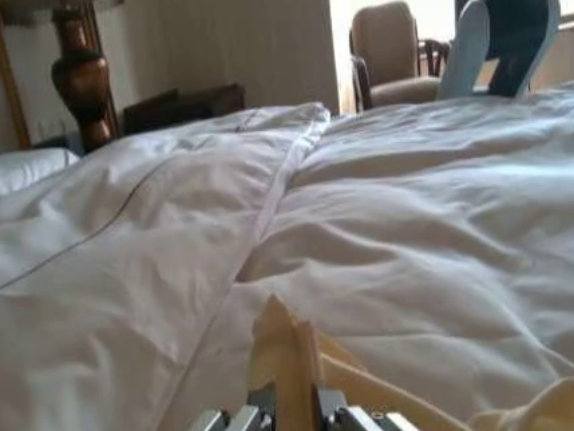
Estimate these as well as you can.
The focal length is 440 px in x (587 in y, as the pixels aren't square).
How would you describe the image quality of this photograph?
The image is somewhat soft and grainy, with little fine detail.

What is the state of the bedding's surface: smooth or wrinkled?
Wrinkled

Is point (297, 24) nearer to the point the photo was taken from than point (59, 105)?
No.

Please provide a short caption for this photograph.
A gripper holds yellowish fabric above a bed with white bedding.

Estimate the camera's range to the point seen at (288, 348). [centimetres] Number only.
22

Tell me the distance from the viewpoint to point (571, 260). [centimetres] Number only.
37

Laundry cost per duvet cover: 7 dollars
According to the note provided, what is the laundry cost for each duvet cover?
The laundry cost is 7 dollars per duvet cover.

